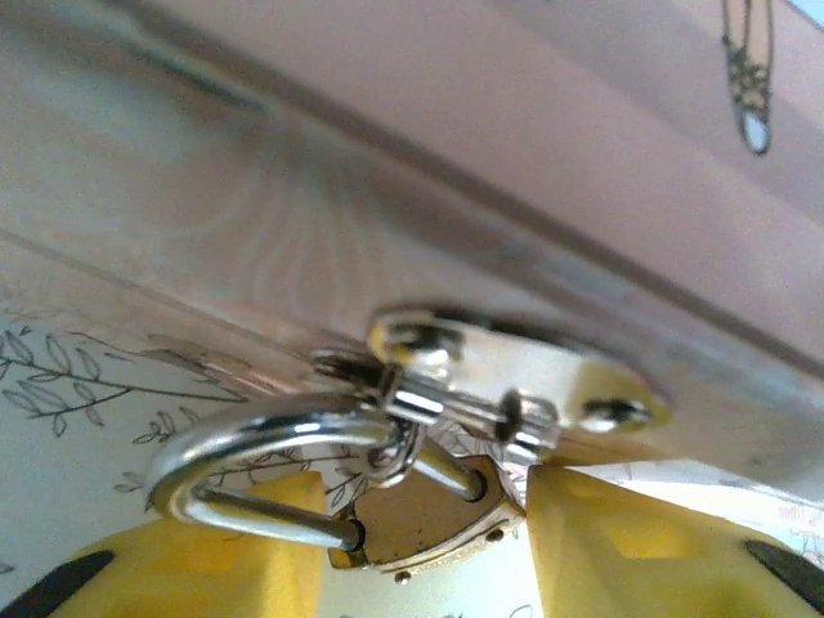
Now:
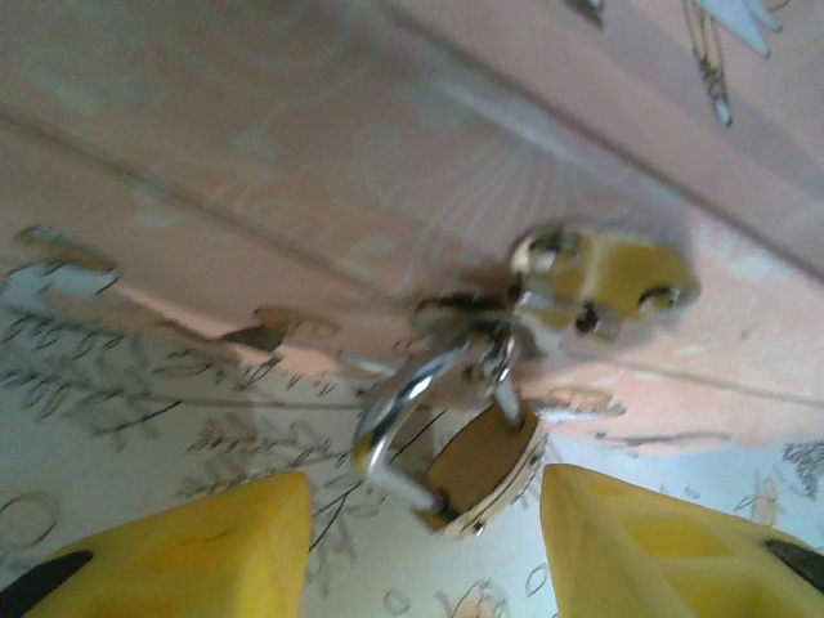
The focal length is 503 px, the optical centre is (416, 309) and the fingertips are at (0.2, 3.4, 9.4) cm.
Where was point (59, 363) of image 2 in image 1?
[3, 338]
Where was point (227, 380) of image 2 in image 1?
[182, 372]
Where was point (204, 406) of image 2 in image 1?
[156, 394]
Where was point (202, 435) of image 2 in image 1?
[152, 426]
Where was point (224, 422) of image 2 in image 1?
[177, 414]
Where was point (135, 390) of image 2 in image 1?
[85, 372]
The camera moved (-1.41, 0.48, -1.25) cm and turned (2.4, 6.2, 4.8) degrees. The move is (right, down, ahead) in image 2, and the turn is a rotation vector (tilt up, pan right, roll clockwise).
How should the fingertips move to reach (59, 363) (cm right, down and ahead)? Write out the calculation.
In image 1: (3, 338)
Lens distortion: small
With the camera's turn undone = (3, 338) rotated by (-2.4, -6.2, -4.8) degrees = (-94, 404)
Parallax in x = -94 - 59 = -153 px
Pixels from centre = -94 - 416 = -510 px
Depth = (focal length × move right - pixels from centre × move ahead) / parallax = (503 × (-1.41) - (-510) × (-1.25)) / (-153) = (-709.23 - 637.5) / (-153) = -1346.73 / (-153) = 8.8 cm
Right of the camera = (x - centre x) × depth / focal length = (59 - 416) × 8.8 / 503 = -6.2 cm
Down from the camera = (y - centre y) × depth / focal length = (363 - 309) × 8.8 / 503 = 0.9 cm
From the fingertips = (right, down, depth) - fingertips = (-6.2, 0.9, 8.8) - (0.2, 3.4, 9.4) = (-6.4, -2.5, -0.6) cm
Between the fingers? no
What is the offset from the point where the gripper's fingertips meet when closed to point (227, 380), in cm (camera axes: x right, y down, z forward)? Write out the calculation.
In image 1: (182, 372)
Lens distortion: small
With the camera's turn undone = (182, 372) rotated by (-2.4, -6.2, -4.8) degrees = (118, 421)
Parallax in x = 118 - 227 = -109 px
Pixels from centre = 118 - 416 = -298 px
Depth = (focal length × move right - pixels from centre × move ahead) / parallax = (503 × (-1.41) - (-298) × (-1.25)) / (-109) = (-709.23 - 372.5) / (-109) = -1081.73 / (-109) = 9.9 cm
Right of the camera = (x - centre x) × depth / focal length = (227 - 416) × 9.9 / 503 = -3.7 cm
Down from the camera = (y - centre y) × depth / focal length = (380 - 309) × 9.9 / 503 = 1.4 cm
From the fingertips = (right, down, depth) - fingertips = (-3.7, 1.4, 9.9) - (0.2, 3.4, 9.4) = (-3.9, -2.0, 0.5) cm
Between the fingers? maybe
